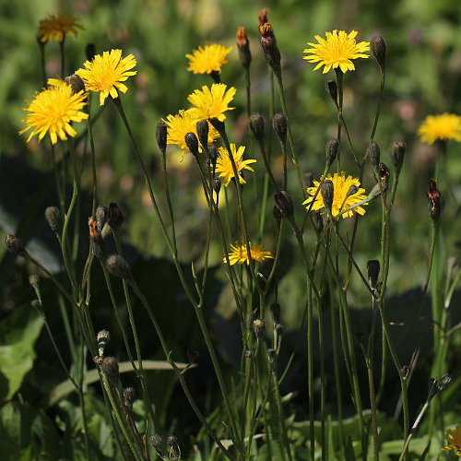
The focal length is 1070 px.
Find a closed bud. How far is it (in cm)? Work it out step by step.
Location: (270, 47)
Opposite edges: (264, 24), (277, 73)
Apparent span = √((277 - 264)² + (73 - 24)²) = 51 px
Real span ≈ 1.9 cm
Depth = focal length × real span / apparent span = 1070 × 1.9 / 51 = 39.9 cm
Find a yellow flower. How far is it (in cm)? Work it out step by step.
Location: (54, 112)
Opposite edges: (19, 134), (85, 93)
Apparent span = √((85 - 19)² + (134 - 93)²) = 78 px
Real span ≈ 2.7 cm
Depth = focal length × real span / apparent span = 1070 × 2.7 / 78 = 37.0 cm
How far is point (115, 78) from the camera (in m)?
0.375
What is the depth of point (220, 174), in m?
0.402
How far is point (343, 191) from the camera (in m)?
0.403
